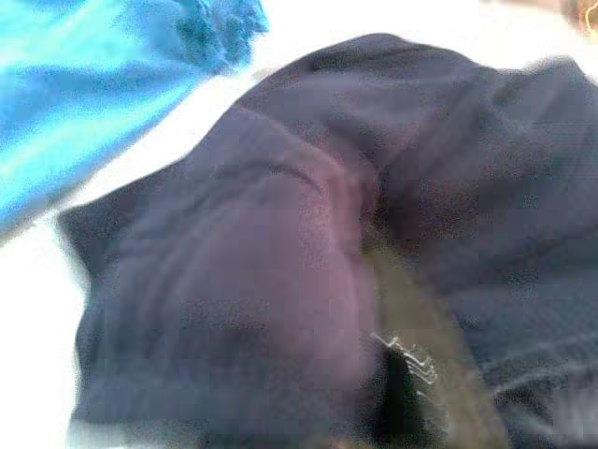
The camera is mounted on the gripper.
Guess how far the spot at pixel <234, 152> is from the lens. About 0.095 meters
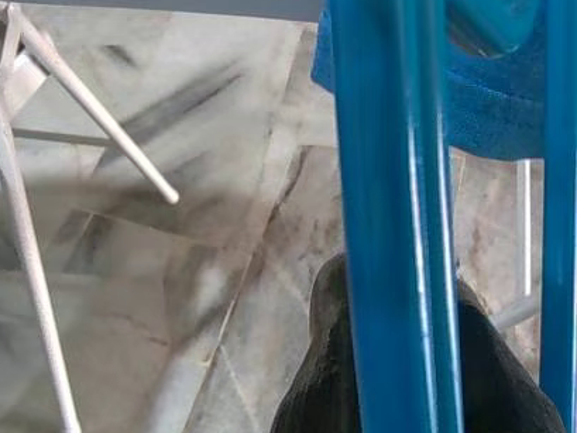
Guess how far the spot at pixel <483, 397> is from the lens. About 0.060 meters
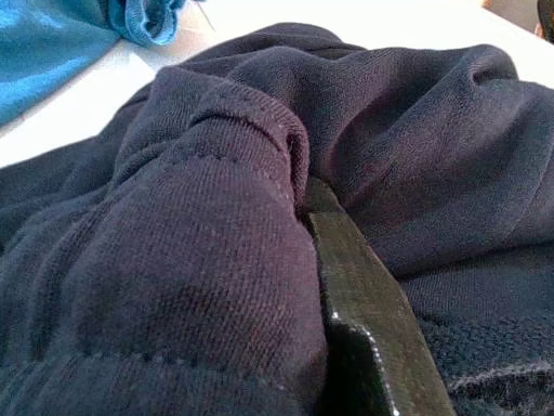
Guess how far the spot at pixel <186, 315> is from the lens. About 0.053 meters
